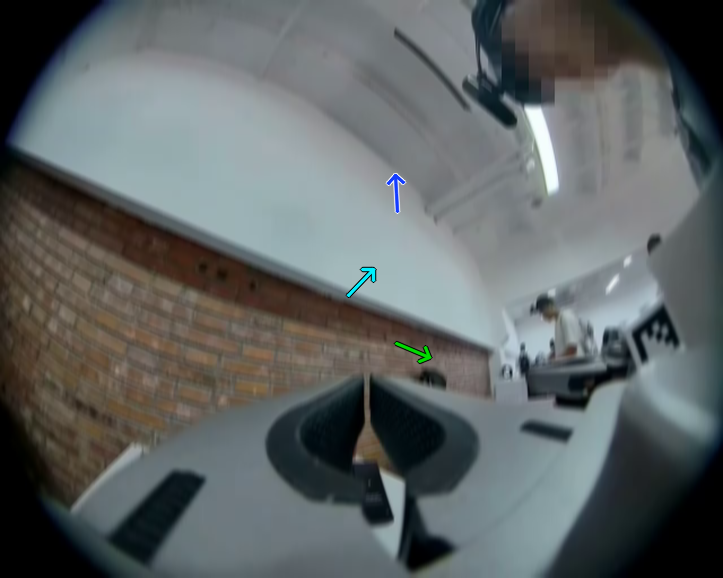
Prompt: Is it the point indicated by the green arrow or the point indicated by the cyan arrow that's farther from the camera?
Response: The point indicated by the green arrow.

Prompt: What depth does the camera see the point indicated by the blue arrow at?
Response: 1563 millimetres.

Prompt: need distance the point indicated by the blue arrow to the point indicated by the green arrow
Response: 1744 millimetres.

